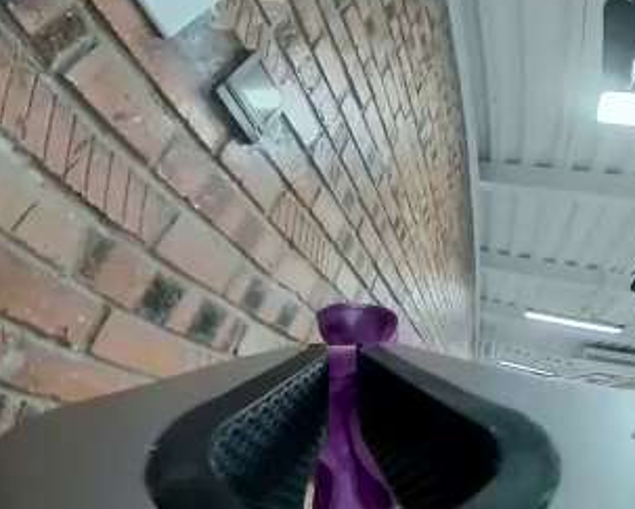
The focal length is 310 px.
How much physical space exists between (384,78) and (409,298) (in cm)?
73.3

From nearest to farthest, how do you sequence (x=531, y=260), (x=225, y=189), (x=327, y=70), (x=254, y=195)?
(x=225, y=189)
(x=254, y=195)
(x=327, y=70)
(x=531, y=260)

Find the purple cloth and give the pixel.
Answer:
(348, 424)

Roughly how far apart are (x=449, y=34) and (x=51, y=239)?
1303mm

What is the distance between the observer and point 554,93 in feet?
4.325

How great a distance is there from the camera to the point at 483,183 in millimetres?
2067

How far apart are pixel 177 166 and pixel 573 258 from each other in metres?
3.370

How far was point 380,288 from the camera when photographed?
0.841 m

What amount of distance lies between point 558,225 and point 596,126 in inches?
41.48

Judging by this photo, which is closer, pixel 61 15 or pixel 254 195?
pixel 61 15

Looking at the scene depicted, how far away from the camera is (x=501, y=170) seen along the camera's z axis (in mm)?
2007

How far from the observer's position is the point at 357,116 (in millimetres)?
569

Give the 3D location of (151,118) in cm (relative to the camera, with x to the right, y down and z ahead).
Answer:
(-16.5, -12.6, 27.0)

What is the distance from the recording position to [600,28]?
88.5cm

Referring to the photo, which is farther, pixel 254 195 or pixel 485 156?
pixel 485 156

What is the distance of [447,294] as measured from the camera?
5.470 feet

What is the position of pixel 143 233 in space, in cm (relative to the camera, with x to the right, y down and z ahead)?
(-17.5, -1.5, 30.1)

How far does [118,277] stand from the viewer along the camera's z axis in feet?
0.957
